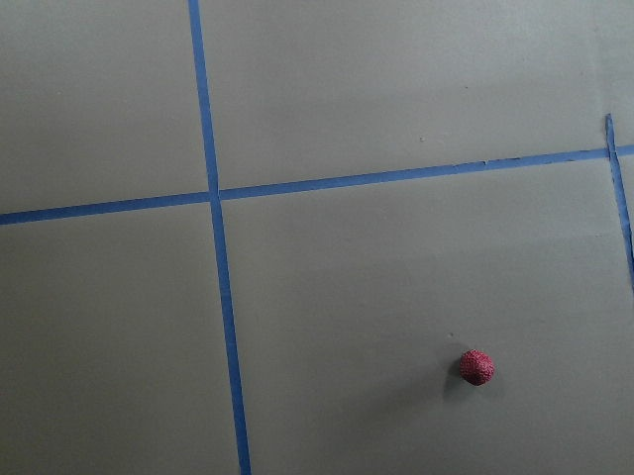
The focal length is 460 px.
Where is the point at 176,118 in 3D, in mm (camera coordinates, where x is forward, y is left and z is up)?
(436, 133, 116)

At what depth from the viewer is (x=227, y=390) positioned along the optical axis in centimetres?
41.9

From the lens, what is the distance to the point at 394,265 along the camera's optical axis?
0.44 metres

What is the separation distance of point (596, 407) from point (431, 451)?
0.549ft

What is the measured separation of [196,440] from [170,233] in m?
0.19

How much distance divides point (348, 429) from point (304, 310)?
0.12 m

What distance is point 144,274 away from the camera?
0.42 m

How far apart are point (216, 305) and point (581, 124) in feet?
1.32

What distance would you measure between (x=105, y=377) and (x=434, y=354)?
0.30 m

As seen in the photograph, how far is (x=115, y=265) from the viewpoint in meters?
0.42

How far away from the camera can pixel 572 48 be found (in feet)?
1.54

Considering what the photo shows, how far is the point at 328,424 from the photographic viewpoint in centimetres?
42.3

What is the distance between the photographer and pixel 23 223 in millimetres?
419

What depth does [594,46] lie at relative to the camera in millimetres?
473

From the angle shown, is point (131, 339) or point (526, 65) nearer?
point (131, 339)

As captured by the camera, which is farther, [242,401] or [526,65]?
[526,65]

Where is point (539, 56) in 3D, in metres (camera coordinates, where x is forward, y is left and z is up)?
(0.467, -0.226, 0.187)

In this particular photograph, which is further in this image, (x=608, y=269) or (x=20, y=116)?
(x=608, y=269)

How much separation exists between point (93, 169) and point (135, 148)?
42 millimetres

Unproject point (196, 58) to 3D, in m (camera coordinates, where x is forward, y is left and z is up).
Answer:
(0.442, 0.116, 0.175)

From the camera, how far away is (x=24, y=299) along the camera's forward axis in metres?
0.41
